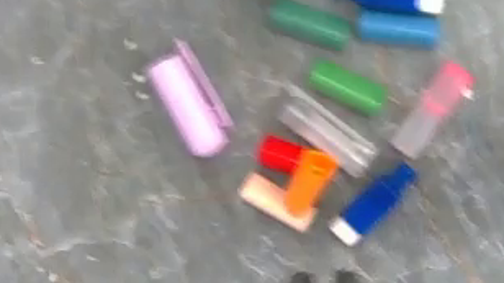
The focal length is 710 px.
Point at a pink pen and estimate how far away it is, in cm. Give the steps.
Position in the image: (185, 89)
Edge pixels: (167, 56), (218, 150)
Size in the image = √((218 - 167)² + (150 - 56)²) = 107 px
Real size ≈ 4.1 cm
Distance from the camera = focal length × real size / size in the image = 710 × 4.1 / 107 = 27.2 cm
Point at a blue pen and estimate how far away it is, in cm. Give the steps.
Position in the image: (382, 195)
Edge pixels: (339, 239), (410, 167)
Size in the image = √((410 - 339)² + (239 - 167)²) = 101 px
Real size ≈ 4.1 cm
Distance from the camera = focal length × real size / size in the image = 710 × 4.1 / 101 = 28.8 cm
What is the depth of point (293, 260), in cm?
30.4
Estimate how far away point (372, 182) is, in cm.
28.5
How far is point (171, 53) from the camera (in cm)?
28.5
